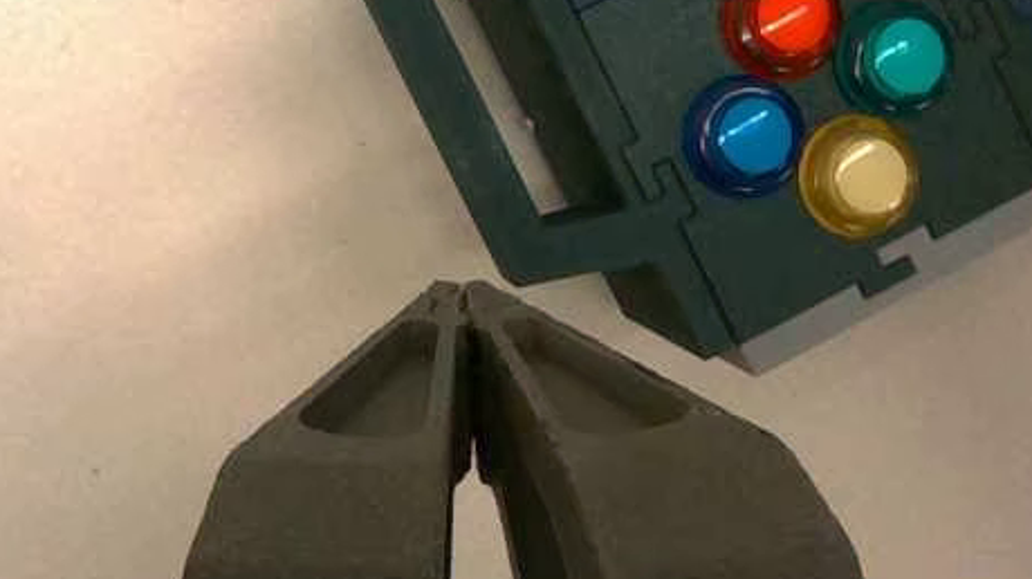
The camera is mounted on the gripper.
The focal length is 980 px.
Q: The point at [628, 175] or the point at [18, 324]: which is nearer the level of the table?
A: Of the point at [628, 175] and the point at [18, 324], the point at [18, 324] is lower.
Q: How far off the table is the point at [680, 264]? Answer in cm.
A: The point at [680, 264] is 8.7 centimeters above the table.
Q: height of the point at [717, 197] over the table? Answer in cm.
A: Relative to the table, the height of the point at [717, 197] is 8.7 centimeters.
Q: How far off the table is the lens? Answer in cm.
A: The camera is 34.1 centimeters above the table.
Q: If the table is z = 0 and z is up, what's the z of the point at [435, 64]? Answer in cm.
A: Relative to the table, the height of the point at [435, 64] is 8.7 centimeters.
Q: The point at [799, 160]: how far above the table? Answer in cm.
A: The point at [799, 160] is 8.8 centimeters above the table.
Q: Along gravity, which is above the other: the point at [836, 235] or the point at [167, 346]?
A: The one that's higher is the point at [836, 235].
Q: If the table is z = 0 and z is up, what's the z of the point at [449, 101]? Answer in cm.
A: Relative to the table, the height of the point at [449, 101] is 8.7 centimeters.
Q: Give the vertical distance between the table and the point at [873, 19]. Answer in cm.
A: Measured up from the table, the point at [873, 19] is at 9.0 centimeters.
